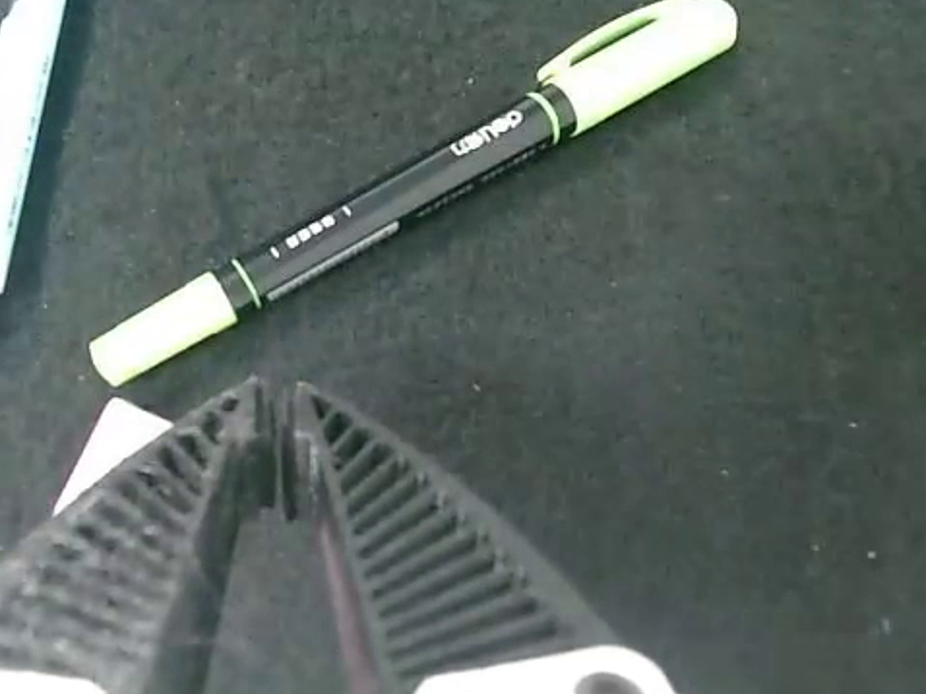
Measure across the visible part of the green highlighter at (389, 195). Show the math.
Physical size ≈ 14.2 cm
Opposite edges: (95, 364), (726, 4)
Apparent size = √((726 - 95)² + (364 - 4)²) = 726 px
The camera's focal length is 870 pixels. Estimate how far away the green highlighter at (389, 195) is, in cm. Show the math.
Distance from the camera = focal length × physical size / apparent size = 870 × 14.2 / 726 = 17.0 cm
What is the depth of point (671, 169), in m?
0.177
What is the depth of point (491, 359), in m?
0.166
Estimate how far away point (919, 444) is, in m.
0.161
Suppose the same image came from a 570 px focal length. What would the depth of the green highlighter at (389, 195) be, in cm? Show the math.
Distance from the camera = focal length × physical size / apparent size = 570 × 14.2 / 726 = 11.1 cm
